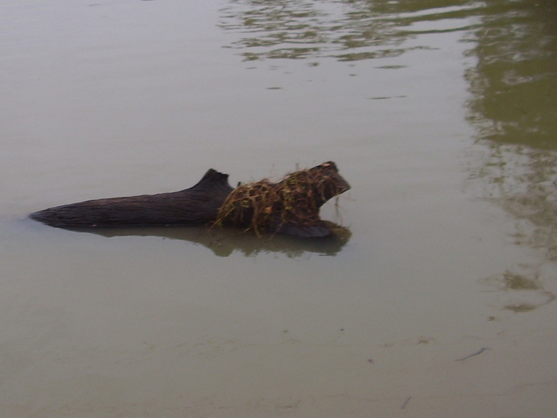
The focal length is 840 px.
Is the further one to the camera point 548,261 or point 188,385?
point 548,261

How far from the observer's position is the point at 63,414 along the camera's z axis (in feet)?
12.8

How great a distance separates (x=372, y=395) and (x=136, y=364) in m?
1.16

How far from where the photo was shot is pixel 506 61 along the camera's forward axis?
7.33m

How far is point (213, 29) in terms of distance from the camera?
8.20 metres

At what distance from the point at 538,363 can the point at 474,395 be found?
403 millimetres

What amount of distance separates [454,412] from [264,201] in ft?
5.83

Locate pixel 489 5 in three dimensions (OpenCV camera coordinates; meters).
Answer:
(2.09, -2.04, 8.53)

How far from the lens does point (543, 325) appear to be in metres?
4.49

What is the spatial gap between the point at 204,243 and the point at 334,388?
1.50m

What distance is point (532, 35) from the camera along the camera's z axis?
782 centimetres

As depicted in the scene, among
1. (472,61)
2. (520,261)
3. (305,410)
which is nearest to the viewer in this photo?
(305,410)

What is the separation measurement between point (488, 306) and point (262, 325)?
1202 millimetres

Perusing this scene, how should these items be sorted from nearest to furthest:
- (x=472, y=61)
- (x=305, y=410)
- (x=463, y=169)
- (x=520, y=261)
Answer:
(x=305, y=410) < (x=520, y=261) < (x=463, y=169) < (x=472, y=61)

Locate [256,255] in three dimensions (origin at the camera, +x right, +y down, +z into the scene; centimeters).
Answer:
(-14, 28, 516)

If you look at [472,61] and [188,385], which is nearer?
[188,385]

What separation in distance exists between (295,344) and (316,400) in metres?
0.42

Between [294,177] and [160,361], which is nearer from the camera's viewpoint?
[160,361]

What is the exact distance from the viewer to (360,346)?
4372mm

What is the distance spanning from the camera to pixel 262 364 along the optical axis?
4239 mm

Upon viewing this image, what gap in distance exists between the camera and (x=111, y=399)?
4.02m

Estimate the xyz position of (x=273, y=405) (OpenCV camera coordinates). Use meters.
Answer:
(-0.03, 0.90, 3.99)

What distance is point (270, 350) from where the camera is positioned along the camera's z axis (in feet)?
14.2
